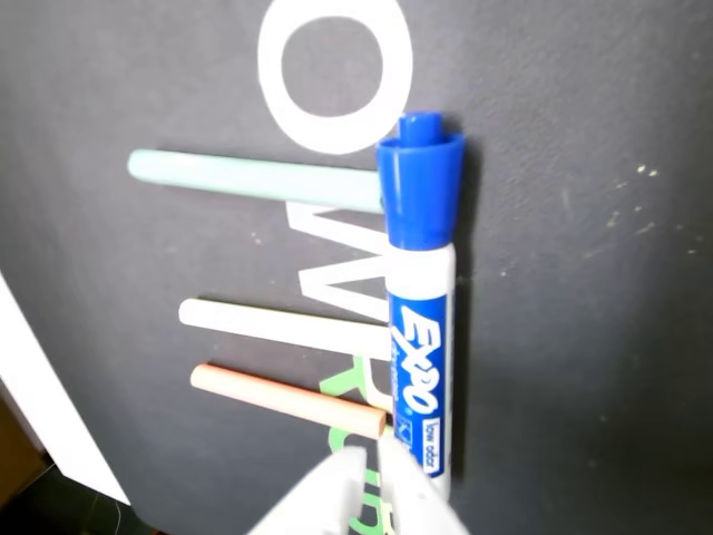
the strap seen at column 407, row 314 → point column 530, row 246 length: Not visible
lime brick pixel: Not in frame
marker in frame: Yes
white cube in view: No
